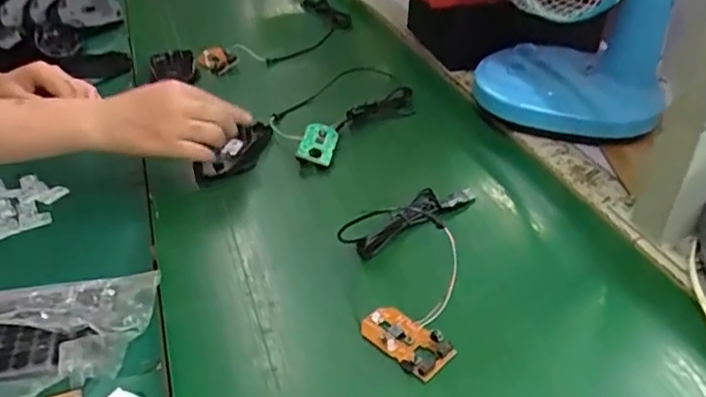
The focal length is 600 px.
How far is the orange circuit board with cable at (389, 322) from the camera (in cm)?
49.7
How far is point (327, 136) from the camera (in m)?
0.701
